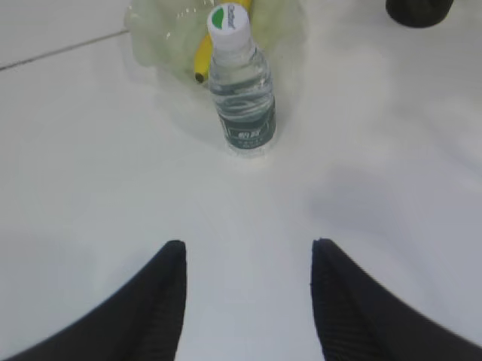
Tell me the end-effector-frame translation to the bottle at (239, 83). left 0.5 cm, then up 2.7 cm, then forward 22.1 cm
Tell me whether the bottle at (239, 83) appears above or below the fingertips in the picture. above
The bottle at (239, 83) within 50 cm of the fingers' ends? yes
